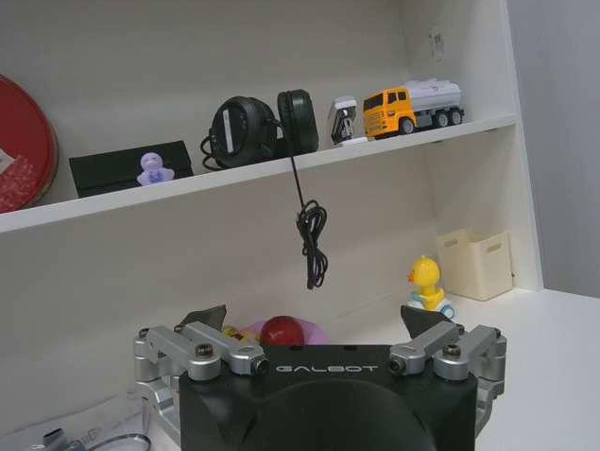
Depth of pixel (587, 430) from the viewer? About 0.386 metres.
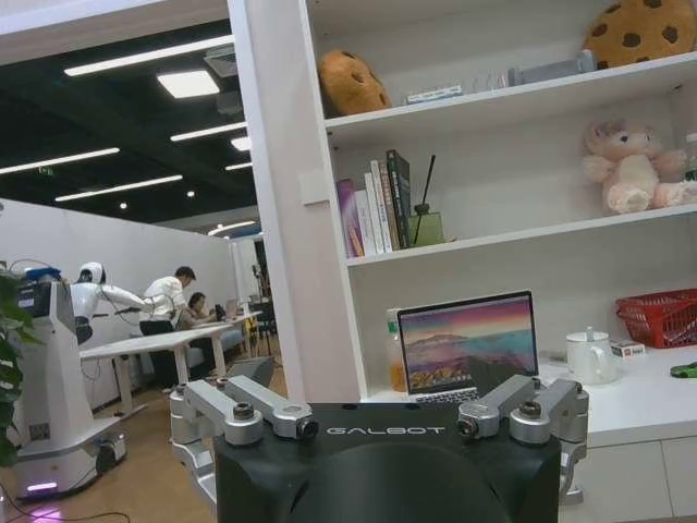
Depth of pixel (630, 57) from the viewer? About 1.098 metres.
